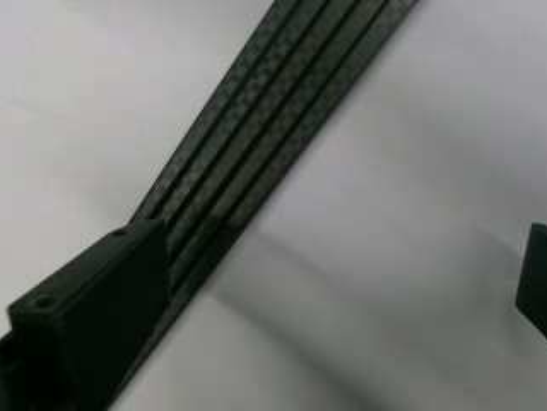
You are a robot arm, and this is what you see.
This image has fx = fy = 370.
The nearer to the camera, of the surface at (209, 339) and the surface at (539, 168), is the surface at (539, 168).
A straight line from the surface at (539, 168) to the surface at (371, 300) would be 0.06 m long.
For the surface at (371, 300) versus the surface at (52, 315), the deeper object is the surface at (371, 300).
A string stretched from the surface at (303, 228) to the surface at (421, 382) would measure 0.06 m.
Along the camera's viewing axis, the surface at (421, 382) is 0.11 m out.
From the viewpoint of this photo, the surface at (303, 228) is 0.11 m away.
